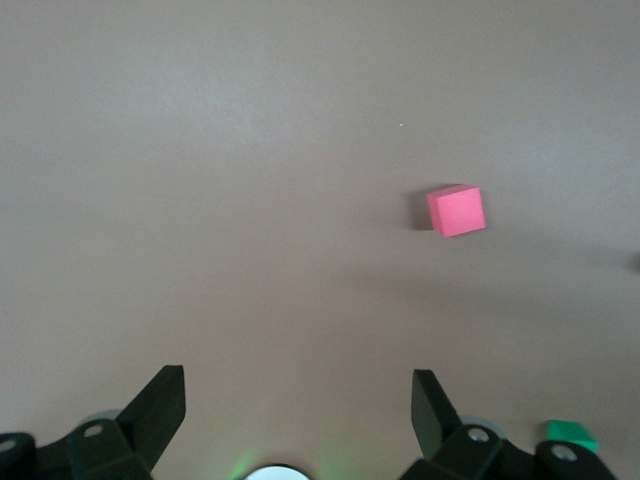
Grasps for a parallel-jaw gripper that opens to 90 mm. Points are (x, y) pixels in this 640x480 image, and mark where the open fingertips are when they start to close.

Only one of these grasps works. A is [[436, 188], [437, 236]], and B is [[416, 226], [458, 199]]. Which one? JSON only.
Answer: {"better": "A", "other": "finger_hits_object"}

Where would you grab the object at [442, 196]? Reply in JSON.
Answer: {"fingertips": [[450, 180], [462, 236]]}

